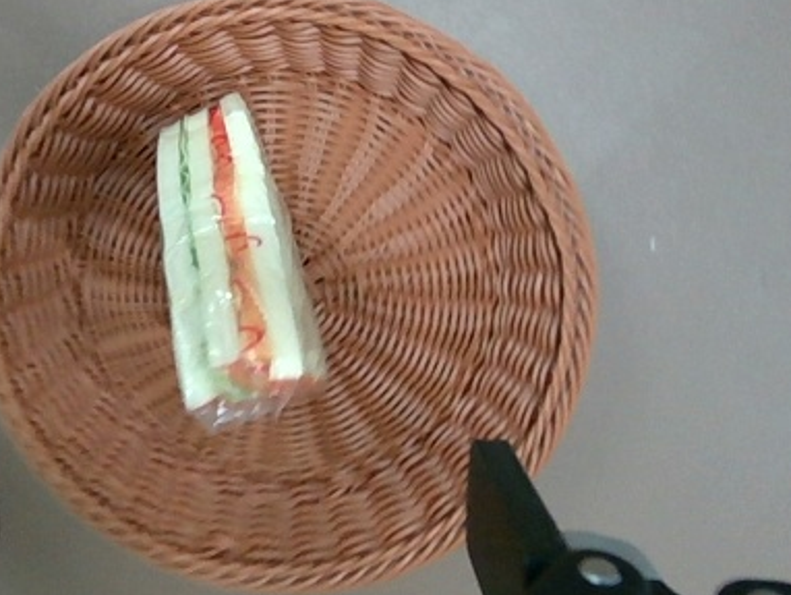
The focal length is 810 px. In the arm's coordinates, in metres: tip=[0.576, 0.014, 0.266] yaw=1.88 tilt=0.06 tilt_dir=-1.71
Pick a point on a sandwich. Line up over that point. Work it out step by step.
Sandwich: pixel (228, 266)
Where the gripper would land: (287, 262)
Error right in the picture ≈ -0.023 m
Error up in the picture ≈ -0.001 m
Picture right, in the arm's axes = (cos(yaw), sin(yaw)) = (cos(1.88), sin(1.88)) = (-0.304, 0.953)
Picture up, in the arm's axes = (-sin(yaw), cos(yaw)) = (-0.953, -0.304)
Move = error right × picture right + error up × picture up = -0.023 × (-0.304, 0.953) + (-0.001) × (-0.953, -0.304) = (0.008, -0.022) m
Target = tip + move = (0.576, 0.014) + (0.008, -0.022) = (0.584, -0.008) m
Distance to move = √(0.008² + (-0.022)²) = 0.023 m
Lined up already (within 0.02 m)? 0.023 ≥ 0.02, so no
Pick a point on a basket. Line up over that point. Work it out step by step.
Basket: pixel (458, 307)
Where the gripper would land: (287, 262)
Error right in the picture ≈ 0.083 m
Error up in the picture ≈ -0.042 m
Picture right, in the arm's axes = (cos(yaw), sin(yaw)) = (cos(1.88), sin(1.88)) = (-0.304, 0.953)
Picture up, in the arm's axes = (-sin(yaw), cos(yaw)) = (-0.953, -0.304)
Move = error right × picture right + error up × picture up = 0.083 × (-0.304, 0.953) + (-0.042) × (-0.953, -0.304) = (0.015, 0.092) m
Target = tip + move = (0.576, 0.014) + (0.015, 0.092) = (0.591, 0.106) m
Distance to move = √(0.015² + 0.092²) = 0.093 m
Lined up already (within 0.02 m)? 0.093 ≥ 0.02, so no
